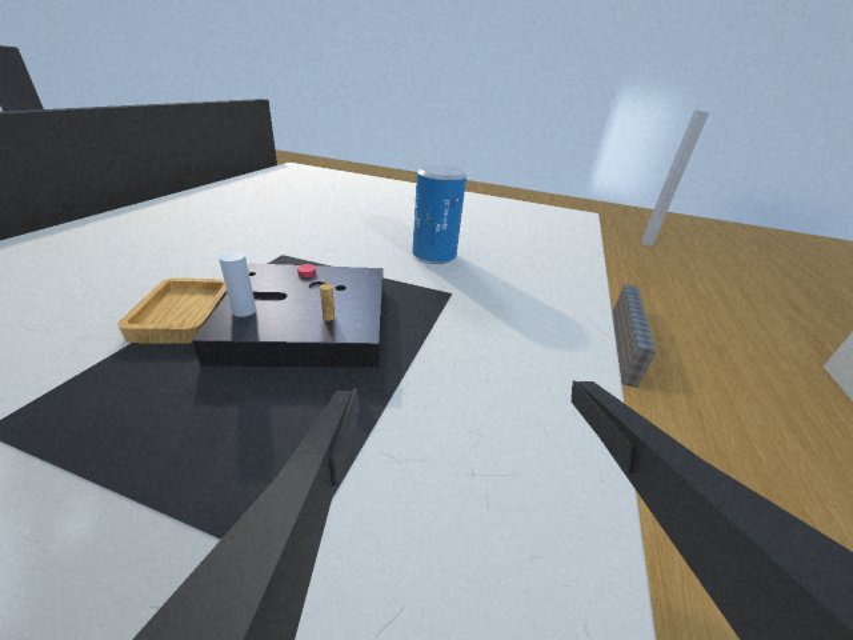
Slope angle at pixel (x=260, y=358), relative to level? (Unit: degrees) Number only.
90

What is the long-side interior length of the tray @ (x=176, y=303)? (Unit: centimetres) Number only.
8.3

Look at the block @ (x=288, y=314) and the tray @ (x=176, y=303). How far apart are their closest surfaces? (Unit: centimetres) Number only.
1.1

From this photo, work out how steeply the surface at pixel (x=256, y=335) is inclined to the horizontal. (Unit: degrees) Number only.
2

